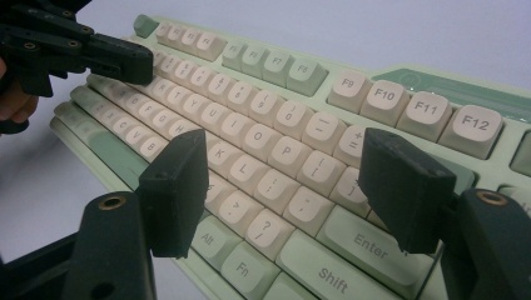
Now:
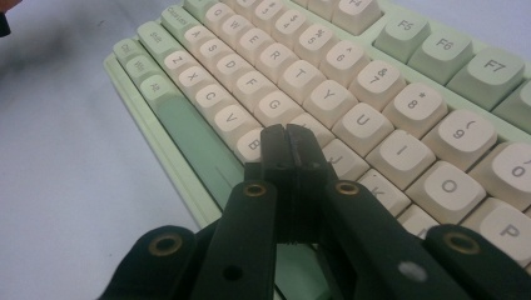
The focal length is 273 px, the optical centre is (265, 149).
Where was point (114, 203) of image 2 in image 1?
[72, 222]
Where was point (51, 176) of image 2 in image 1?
[20, 219]
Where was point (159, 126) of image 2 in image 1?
[93, 155]
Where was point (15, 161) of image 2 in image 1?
out of view
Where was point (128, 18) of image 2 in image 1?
[68, 87]
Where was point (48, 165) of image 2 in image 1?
[16, 212]
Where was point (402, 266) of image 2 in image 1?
on the gripper
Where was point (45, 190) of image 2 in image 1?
[16, 230]
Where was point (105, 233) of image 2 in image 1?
hidden
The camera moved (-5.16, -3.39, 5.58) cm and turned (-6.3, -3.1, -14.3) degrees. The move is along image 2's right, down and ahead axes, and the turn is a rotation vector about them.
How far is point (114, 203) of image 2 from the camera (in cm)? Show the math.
Match in image 1: (72, 222)
Lens distortion: small
Corrected for the turn = (72, 222) rotated by (6.3, 3.1, 14.3) degrees = (88, 144)
Parallax in y = 144 − 203 = -59 px
Pixels from centre = 144 − 149 = -5 px
Depth = (focal length × move down − pixels from centre × move ahead) ÷ parallax = (273 × (-3.39) − (-5) × 5.58) ÷ (-59) = (-925.47 − (-27.9)) ÷ (-59) = -897.57 ÷ (-59) = 15.2 cm
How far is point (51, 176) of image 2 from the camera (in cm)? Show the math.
Match in image 1: (20, 219)
Lens distortion: small
Corrected for the turn = (20, 219) rotated by (6.3, 3.1, 14.3) degrees = (42, 129)
Parallax in y = 129 − 176 = -47 px
Pixels from centre = 129 − 149 = -20 px
Depth = (focal length × move down − pixels from centre × move ahead) ÷ parallax = (273 × (-3.39) − (-20) × 5.58) ÷ (-47) = (-925.47 − (-111.6)) ÷ (-47) = -813.87 ÷ (-47) = 17.3 cm
